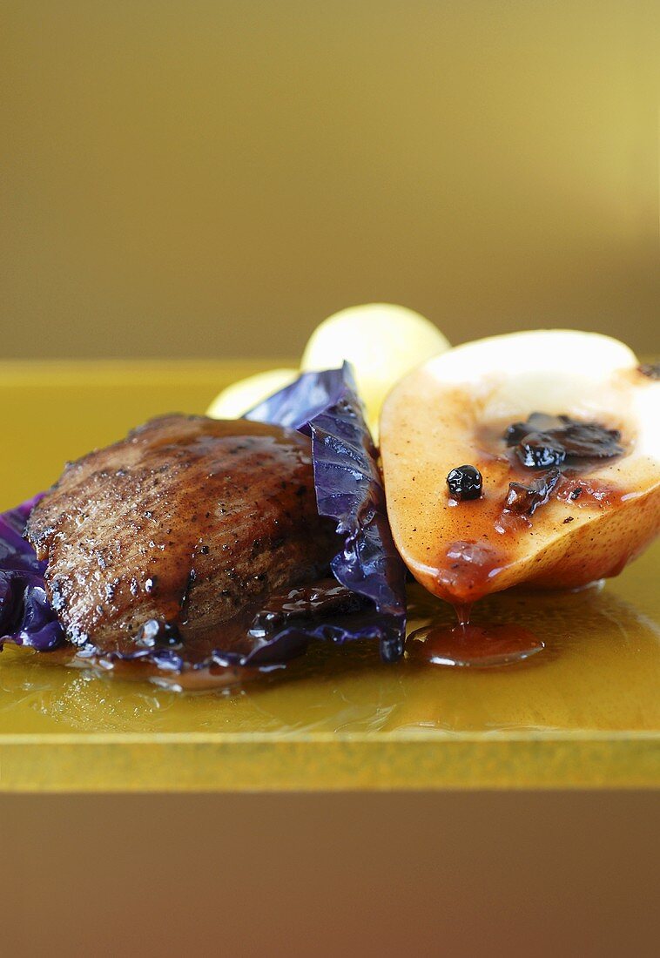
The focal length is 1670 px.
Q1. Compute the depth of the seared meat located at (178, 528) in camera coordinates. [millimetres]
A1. 329 mm from the camera.

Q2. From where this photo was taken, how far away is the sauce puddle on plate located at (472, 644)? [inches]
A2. The depth is 12.9 in.

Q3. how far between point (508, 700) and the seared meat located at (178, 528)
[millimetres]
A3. The distance is about 74 mm.

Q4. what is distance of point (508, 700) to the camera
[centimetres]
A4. Approximately 30.4 cm.

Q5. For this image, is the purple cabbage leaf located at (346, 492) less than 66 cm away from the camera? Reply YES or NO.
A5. YES

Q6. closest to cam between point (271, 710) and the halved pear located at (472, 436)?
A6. Point (271, 710), I think.

